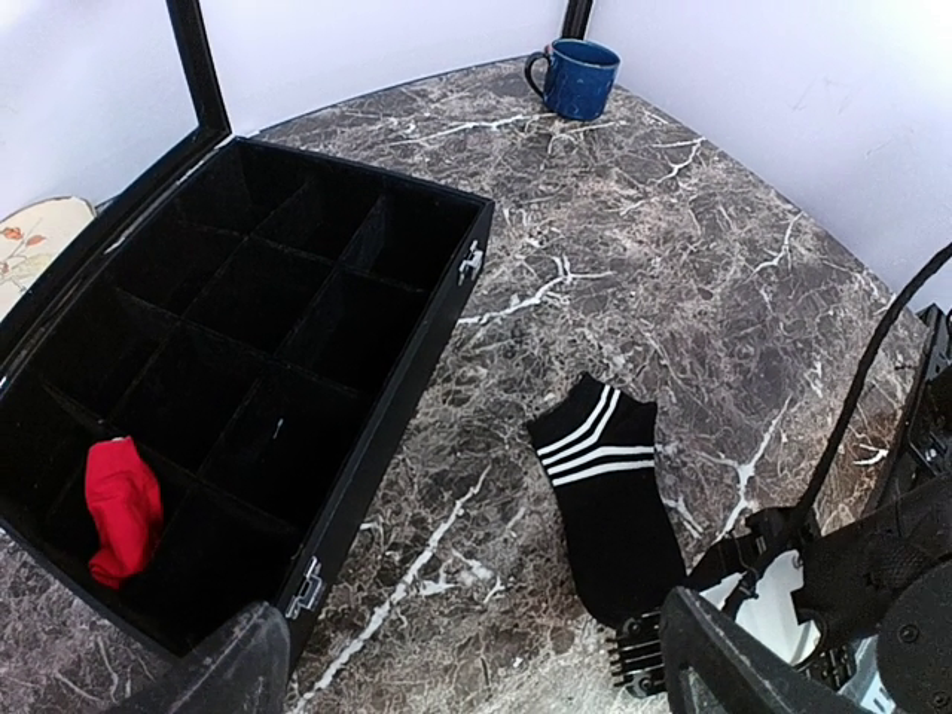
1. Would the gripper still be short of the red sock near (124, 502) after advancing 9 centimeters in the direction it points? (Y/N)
Y
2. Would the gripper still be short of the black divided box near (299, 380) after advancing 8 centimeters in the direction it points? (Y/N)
Y
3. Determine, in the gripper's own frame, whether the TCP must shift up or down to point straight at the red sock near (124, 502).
It's down in the gripper's frame.
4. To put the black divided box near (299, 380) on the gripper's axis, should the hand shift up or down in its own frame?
The gripper should go down.
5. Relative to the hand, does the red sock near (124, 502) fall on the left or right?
Easy: left.
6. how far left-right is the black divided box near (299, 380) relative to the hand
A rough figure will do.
10 centimeters left, more or less.
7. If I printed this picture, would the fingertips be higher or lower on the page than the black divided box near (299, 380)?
In the picture, the fingertips appear lower than the black divided box near (299, 380).
